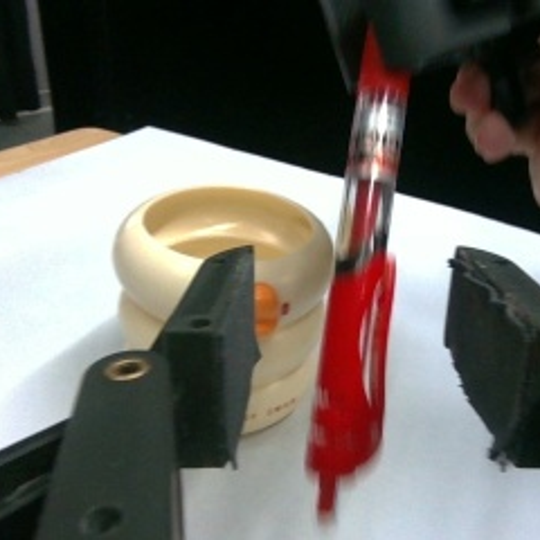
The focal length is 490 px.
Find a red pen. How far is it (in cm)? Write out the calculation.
Pixel: (349, 392)
Opposite edges: (335, 271), (391, 279)
Span in the image = √((391 − 335)² + (279 − 271)²) = 57 px
Physical span ≈ 1.3 cm
Depth = focal length × physical span ÷ span in the image = 490 × 1.3 ÷ 57 = 11.2 cm
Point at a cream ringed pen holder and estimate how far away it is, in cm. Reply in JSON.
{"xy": [194, 221], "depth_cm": 26.3}
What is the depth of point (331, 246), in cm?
22.9
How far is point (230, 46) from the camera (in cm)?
118.4
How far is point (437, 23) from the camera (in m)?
0.11
